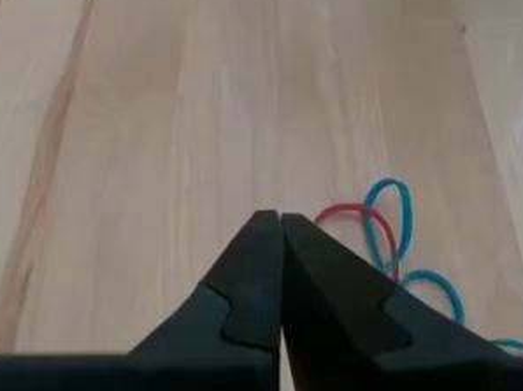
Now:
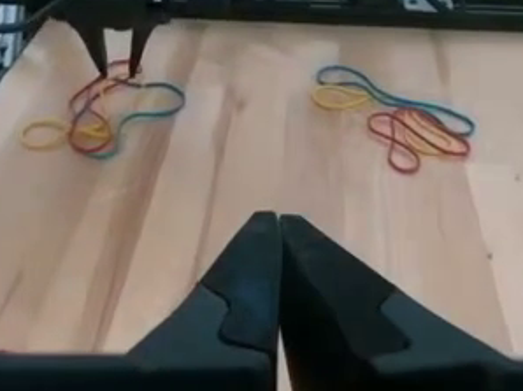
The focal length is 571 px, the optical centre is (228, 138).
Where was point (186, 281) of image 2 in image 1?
[61, 71]
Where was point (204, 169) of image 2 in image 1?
out of view
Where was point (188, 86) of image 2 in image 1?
out of view
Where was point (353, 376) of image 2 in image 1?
on the gripper
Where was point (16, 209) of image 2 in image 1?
out of view
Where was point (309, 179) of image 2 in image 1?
out of view
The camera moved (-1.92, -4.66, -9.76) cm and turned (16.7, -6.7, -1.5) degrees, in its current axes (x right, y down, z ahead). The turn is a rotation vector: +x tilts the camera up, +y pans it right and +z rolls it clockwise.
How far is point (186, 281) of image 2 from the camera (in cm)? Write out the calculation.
Match in image 1: (61, 71)
Lens distortion: small
With the camera's turn undone = (61, 71) rotated by (-16.7, 6.7, 1.5) degrees = (130, 235)
Shift in x = 130 − 186 = -56 px
Pixels from centre = 130 − 228 = -98 px
Depth = (focal length × move right − pixels from centre × move ahead) / shift = (571 × (-1.92) − (-98) × (-9.76)) / (-56) = (-1096.32 − 956.48) / (-56) = -2052.8 / (-56) = 36.7 cm
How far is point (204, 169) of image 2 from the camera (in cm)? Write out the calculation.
Match in image 1: out of view, so can't triangulate
Depth by eye ≈ 44.3 cm
